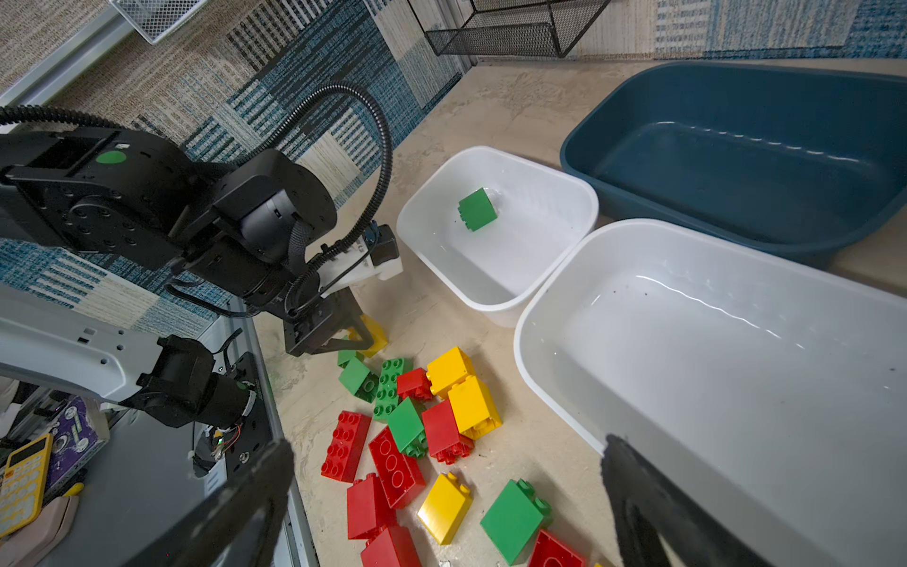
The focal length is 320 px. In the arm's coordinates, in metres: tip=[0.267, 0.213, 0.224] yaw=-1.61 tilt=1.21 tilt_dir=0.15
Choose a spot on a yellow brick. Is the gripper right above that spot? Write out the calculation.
Yellow brick: pixel (449, 501)
Where the gripper would land: (574, 519)
Offset right in the picture: about -0.099 m
Offset up in the picture: about 0.016 m
Picture right, in the arm's axes = (cos(yaw), sin(yaw)) = (cos(-1.61), sin(-1.61)) = (-0.039, -0.999)
Picture up, in the arm's axes = (-sin(yaw), cos(yaw)) = (0.999, -0.039)
Move = offset right * picture right + offset up * picture up = -0.099 * (-0.039, -0.999) + 0.016 * (0.999, -0.039) = (0.020, 0.098) m
Goal = tip + move = (0.267, 0.213) + (0.020, 0.098) = (0.287, 0.311) m
Distance to move = sqrt(0.020^2 + 0.098^2) = 0.100 m
Lined up (within 0.02 m)? 0.100 >= 0.02, so no
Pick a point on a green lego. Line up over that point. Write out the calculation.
Green lego: pixel (511, 522)
Where the gripper would land: (574, 519)
Offset right in the picture: about -0.039 m
Offset up in the picture: about -0.002 m
Picture right, in the arm's axes = (cos(yaw), sin(yaw)) = (cos(-1.61), sin(-1.61)) = (-0.039, -0.999)
Picture up, in the arm's axes = (-sin(yaw), cos(yaw)) = (0.999, -0.039)
Move = offset right * picture right + offset up * picture up = -0.039 * (-0.039, -0.999) + (-0.002) * (0.999, -0.039) = (0.000, 0.039) m
Goal = tip + move = (0.267, 0.213) + (0.000, 0.039) = (0.267, 0.252) m
Distance to move = sqrt(0.000^2 + 0.039^2) = 0.039 m
Lined up before moving (within 0.02 m)? 0.039 >= 0.02, so no
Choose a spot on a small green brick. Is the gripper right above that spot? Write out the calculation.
Small green brick: pixel (357, 379)
Where the gripper would land: (574, 519)
Offset right in the picture: about -0.209 m
Offset up in the picture: about 0.136 m
Picture right, in the arm's axes = (cos(yaw), sin(yaw)) = (cos(-1.61), sin(-1.61)) = (-0.039, -0.999)
Picture up, in the arm's axes = (-sin(yaw), cos(yaw)) = (0.999, -0.039)
Move = offset right * picture right + offset up * picture up = -0.209 * (-0.039, -0.999) + 0.136 * (0.999, -0.039) = (0.144, 0.203) m
Goal = tip + move = (0.267, 0.213) + (0.144, 0.203) = (0.411, 0.416) m
Distance to move = sqrt(0.144^2 + 0.203^2) = 0.249 m
Lined up (within 0.02 m)? 0.249 >= 0.02, so no
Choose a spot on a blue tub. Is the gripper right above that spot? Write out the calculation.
Blue tub: pixel (757, 154)
Where the gripper would land: (574, 519)
Offset right in the picture: about 0.245 m
Offset up in the picture: about 0.259 m
Picture right, in the arm's axes = (cos(yaw), sin(yaw)) = (cos(-1.61), sin(-1.61)) = (-0.039, -0.999)
Picture up, in the arm's axes = (-sin(yaw), cos(yaw)) = (0.999, -0.039)
Move = offset right * picture right + offset up * picture up = 0.245 * (-0.039, -0.999) + 0.259 * (0.999, -0.039) = (0.249, -0.255) m
Goal = tip + move = (0.267, 0.213) + (0.249, -0.255) = (0.516, -0.042) m
Distance to move = sqrt(0.249^2 + (-0.255)^2) = 0.356 m
Lined up (within 0.02 m)? 0.356 >= 0.02, so no
